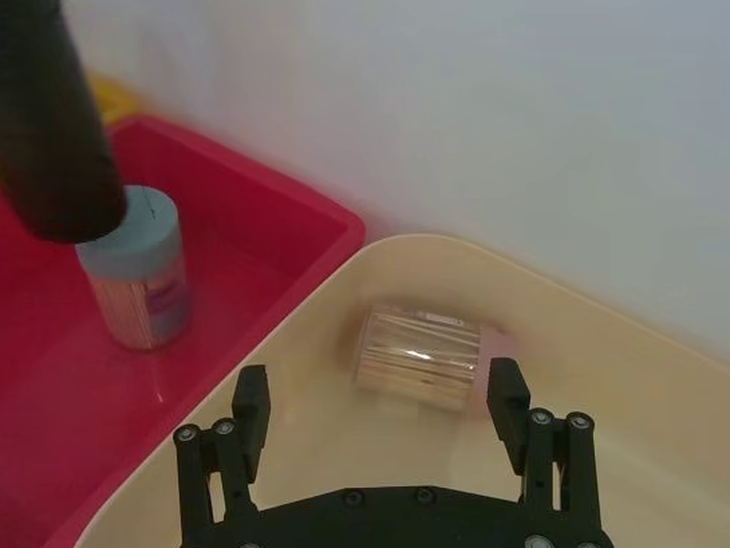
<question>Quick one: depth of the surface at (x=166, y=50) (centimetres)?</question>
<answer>31.8 cm</answer>
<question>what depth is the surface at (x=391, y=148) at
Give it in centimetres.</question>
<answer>28.2 cm</answer>
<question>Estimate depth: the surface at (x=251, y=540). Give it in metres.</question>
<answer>0.102 m</answer>
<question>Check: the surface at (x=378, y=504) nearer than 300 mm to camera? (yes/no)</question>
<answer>yes</answer>
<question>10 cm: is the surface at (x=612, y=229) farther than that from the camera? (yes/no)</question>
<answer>yes</answer>
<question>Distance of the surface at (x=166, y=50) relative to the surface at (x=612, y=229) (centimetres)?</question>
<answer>27.4 cm</answer>
